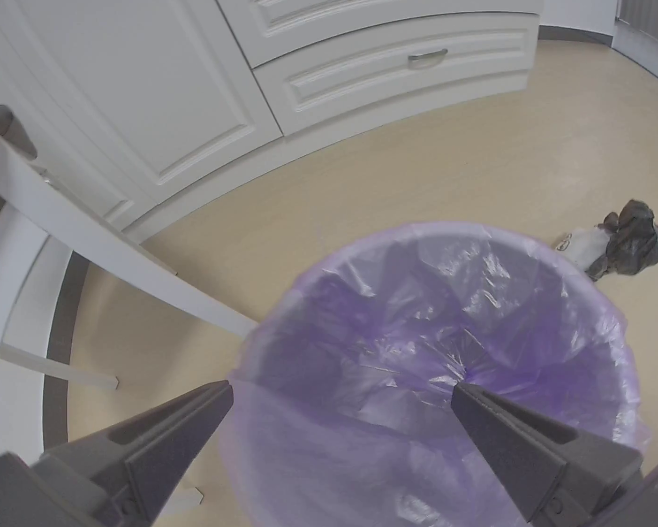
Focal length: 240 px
Which has the lower depth value, the point at x=221, y=159 or the point at x=351, y=237? Reply in plain English. The point at x=351, y=237 is closer to the camera.
Checking: how far is the point at x=166, y=75 from my camera right now? Round it. Reply in plain English. The camera is 36 centimeters from the point at x=166, y=75.
As seen in the photo, which lies farther from the camera: the point at x=460, y=299 or the point at x=523, y=86? Reply in plain English. That's the point at x=523, y=86.
